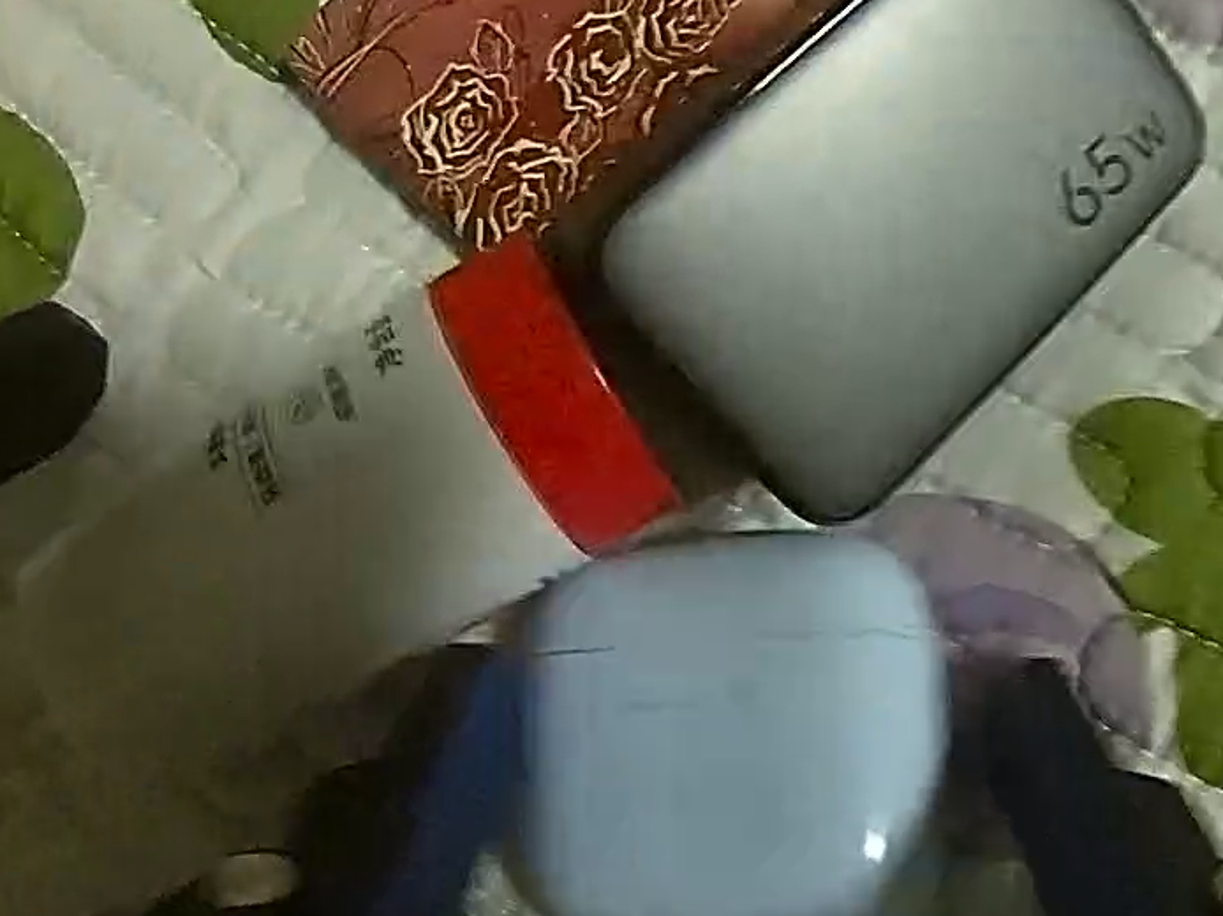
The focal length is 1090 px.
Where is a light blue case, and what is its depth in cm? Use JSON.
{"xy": [732, 707], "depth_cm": 10.6}
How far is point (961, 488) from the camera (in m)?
0.13
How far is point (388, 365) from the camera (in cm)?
10.6
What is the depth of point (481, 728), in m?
0.10
